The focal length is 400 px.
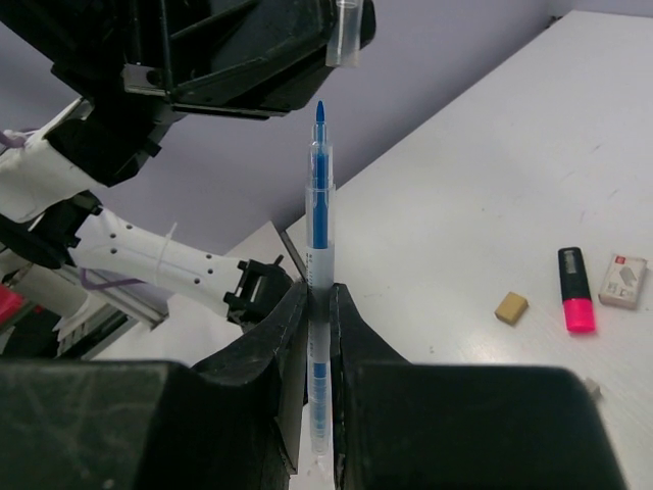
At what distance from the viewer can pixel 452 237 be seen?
22.41 inches

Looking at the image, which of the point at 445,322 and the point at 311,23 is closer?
the point at 311,23

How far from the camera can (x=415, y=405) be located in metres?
0.032

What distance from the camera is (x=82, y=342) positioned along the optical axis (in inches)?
35.25

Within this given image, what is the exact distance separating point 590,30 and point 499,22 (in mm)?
160

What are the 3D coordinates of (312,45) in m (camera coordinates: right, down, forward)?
(-0.007, -0.062, 0.125)

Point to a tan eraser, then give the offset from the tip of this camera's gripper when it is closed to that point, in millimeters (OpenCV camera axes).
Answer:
[510, 307], offset (205, 56, 304)

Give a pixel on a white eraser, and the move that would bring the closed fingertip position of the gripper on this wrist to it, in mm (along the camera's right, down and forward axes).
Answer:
(622, 281), offset (302, 21, 259)

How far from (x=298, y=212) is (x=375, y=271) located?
280 millimetres

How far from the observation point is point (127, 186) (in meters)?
0.662

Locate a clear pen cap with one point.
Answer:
[347, 31]

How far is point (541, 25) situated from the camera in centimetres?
81.8

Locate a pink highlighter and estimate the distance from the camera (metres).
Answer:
(576,289), 0.425 metres

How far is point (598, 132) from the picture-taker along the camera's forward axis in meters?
0.556

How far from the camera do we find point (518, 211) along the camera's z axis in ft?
1.777

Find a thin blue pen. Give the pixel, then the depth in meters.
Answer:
[318,235], 0.132 meters

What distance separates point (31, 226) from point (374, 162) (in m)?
0.548

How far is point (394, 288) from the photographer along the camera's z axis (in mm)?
565

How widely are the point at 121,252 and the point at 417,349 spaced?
369 mm

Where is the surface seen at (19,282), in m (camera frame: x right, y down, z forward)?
(-0.706, 0.090, 0.884)

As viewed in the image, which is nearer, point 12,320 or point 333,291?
point 333,291

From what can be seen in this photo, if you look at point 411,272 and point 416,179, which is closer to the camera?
point 411,272
